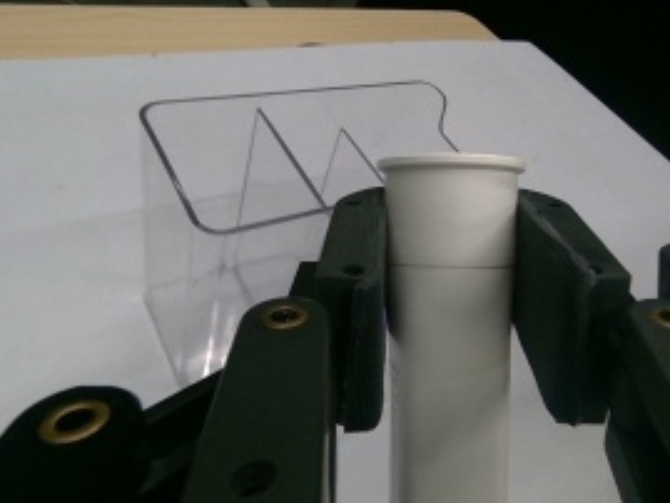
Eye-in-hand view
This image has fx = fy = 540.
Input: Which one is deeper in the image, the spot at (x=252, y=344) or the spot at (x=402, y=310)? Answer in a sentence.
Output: As for the spot at (x=402, y=310) and the spot at (x=252, y=344), the farther away is the spot at (x=402, y=310).
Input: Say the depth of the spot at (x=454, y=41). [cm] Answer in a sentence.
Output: In camera coordinates, the spot at (x=454, y=41) has a depth of 50.6 centimetres.
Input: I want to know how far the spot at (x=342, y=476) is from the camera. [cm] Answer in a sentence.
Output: The spot at (x=342, y=476) sits 22.2 centimetres from the camera.
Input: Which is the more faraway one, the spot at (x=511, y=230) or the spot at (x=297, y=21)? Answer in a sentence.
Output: Of the spot at (x=511, y=230) and the spot at (x=297, y=21), the one with the larger depth is the spot at (x=297, y=21).
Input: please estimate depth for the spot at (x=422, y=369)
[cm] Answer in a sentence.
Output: Along the camera's viewing axis, the spot at (x=422, y=369) is 8.7 centimetres out.
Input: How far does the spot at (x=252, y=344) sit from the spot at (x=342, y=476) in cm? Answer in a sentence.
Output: distance from the spot at (x=342, y=476) to the spot at (x=252, y=344) is roughly 17.3 centimetres
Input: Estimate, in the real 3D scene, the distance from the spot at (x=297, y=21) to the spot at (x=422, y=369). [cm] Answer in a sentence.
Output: Between the spot at (x=297, y=21) and the spot at (x=422, y=369), the distance is 46.7 centimetres.
